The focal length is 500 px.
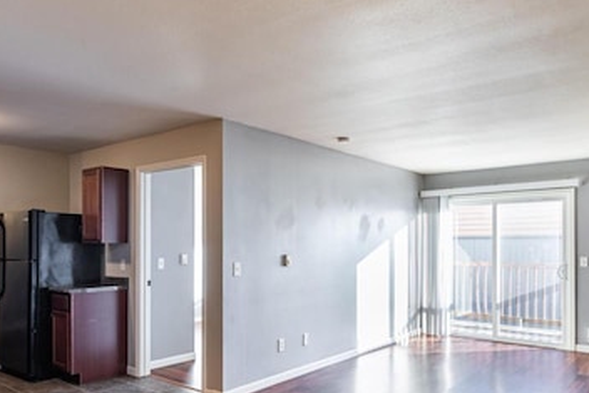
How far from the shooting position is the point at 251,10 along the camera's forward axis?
93.6 inches

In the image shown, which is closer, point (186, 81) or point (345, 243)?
point (186, 81)

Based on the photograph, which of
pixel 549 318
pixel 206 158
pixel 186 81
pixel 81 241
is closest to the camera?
pixel 186 81

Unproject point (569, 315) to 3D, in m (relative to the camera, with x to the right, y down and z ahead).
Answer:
(3.39, 1.49, 6.18)

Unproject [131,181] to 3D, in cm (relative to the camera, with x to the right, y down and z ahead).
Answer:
(-166, -14, 504)

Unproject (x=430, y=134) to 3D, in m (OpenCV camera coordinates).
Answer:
(1.31, -0.58, 4.97)

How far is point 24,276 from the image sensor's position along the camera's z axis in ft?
15.8

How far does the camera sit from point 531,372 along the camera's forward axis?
5.15 metres

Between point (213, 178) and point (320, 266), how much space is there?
1.72m

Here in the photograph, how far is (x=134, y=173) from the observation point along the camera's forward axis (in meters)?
5.00

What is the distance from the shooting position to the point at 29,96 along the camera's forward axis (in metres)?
3.63

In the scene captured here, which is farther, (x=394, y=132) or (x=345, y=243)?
(x=345, y=243)

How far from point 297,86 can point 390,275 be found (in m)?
3.91

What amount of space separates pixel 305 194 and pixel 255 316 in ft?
4.68

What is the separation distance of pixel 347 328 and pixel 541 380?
79.8 inches

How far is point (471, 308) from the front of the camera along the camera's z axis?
7102mm

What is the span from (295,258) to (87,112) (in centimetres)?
233

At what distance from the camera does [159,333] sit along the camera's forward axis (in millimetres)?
5224

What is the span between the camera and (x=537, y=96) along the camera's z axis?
12.3ft

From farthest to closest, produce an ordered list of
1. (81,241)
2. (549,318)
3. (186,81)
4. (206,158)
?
1. (549,318)
2. (81,241)
3. (206,158)
4. (186,81)

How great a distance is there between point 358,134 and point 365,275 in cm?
198

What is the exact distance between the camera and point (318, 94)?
144 inches
